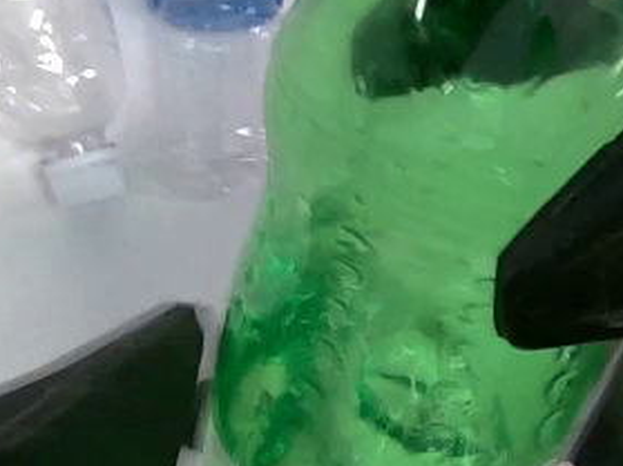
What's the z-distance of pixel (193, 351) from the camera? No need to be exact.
15 cm or so.
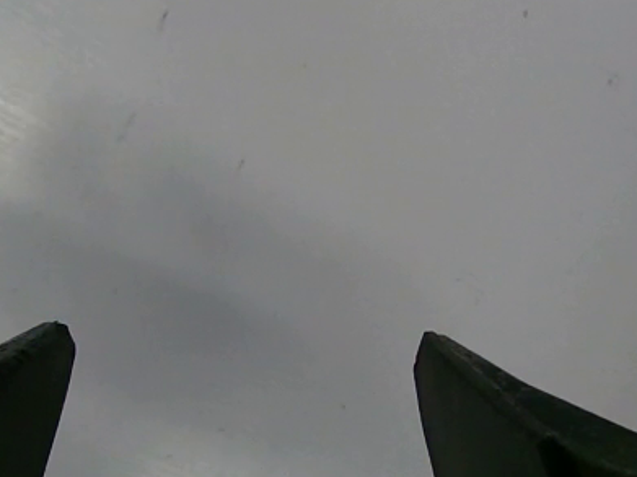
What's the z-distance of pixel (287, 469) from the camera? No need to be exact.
39 cm or so.
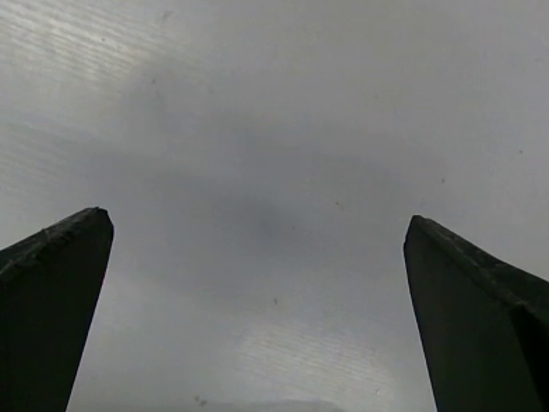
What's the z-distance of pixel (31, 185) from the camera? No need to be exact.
32 cm or so.
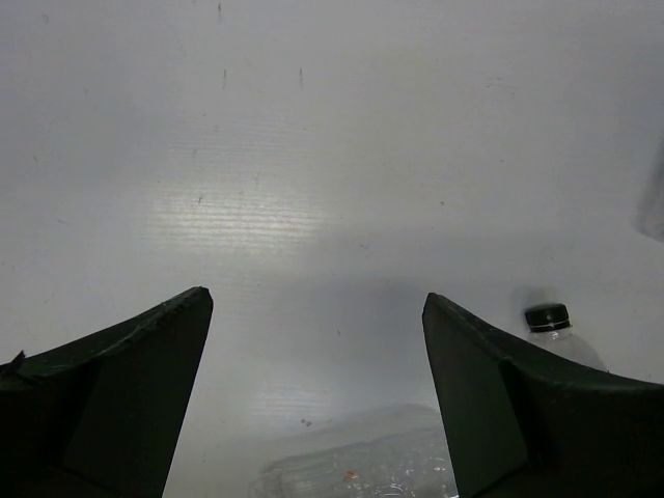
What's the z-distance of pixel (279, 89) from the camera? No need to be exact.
34 cm or so.
